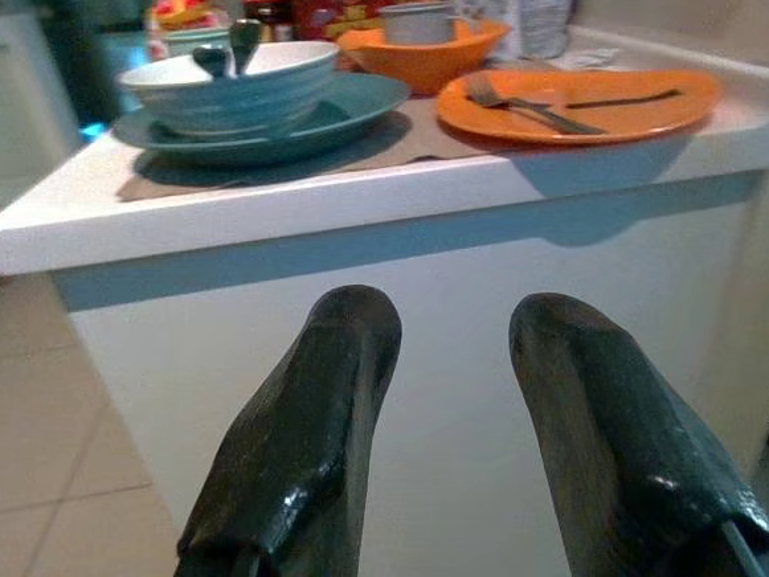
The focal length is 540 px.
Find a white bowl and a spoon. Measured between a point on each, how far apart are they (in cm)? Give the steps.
White bowl: at (281, 88), depth ~ 34.0 cm
Spoon: at (245, 33), depth ~ 31.9 cm
Gap in the image plane ~ 3.0 cm
Depth gap = 34.0 - 31.9 = 2.1 cm
Distance = sqrt(gap in the image plane**2 + depth gap**2) = sqrt(3.0**2 + 2.1**2) = 3.7 cm
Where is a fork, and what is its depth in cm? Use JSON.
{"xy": [481, 93], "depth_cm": 46.8}
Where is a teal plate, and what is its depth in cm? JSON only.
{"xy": [358, 99], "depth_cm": 45.7}
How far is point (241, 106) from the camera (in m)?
0.33
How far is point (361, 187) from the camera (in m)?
0.34
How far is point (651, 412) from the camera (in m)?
0.06
